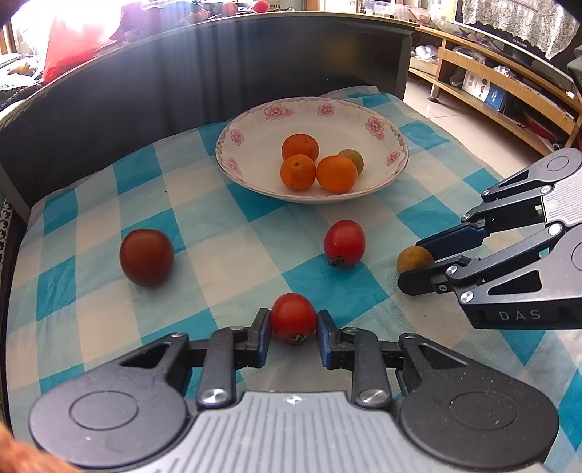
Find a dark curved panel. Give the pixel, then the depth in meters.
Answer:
[145, 83], 0.220 meters

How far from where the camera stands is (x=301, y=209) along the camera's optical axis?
0.748ft

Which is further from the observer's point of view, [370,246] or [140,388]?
[370,246]

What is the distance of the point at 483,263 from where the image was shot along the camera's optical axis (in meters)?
0.110

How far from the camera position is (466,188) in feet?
0.786

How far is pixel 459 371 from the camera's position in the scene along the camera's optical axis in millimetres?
63

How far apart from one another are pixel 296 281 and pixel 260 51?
271mm

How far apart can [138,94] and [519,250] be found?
13.82 inches

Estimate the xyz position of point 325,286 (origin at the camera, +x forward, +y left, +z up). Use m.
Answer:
(0.185, -0.022, -0.023)

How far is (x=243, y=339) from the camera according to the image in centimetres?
10.9

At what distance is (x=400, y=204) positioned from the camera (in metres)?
0.228

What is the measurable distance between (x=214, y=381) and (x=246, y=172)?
0.204 meters

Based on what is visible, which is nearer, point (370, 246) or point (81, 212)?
point (370, 246)

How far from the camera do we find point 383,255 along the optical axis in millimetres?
197

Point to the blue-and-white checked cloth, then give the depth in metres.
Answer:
(225, 233), 0.215 metres

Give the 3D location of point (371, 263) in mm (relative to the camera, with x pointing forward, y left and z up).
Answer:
(194, -57, -9)

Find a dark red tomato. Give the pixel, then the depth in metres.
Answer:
[146, 256], 0.164 metres

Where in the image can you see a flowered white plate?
(250,127)

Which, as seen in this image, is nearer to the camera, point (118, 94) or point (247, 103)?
point (118, 94)

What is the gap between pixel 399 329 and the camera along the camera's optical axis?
0.163 metres

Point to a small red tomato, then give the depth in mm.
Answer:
(293, 317), 137 mm

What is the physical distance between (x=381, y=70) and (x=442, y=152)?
0.196 metres
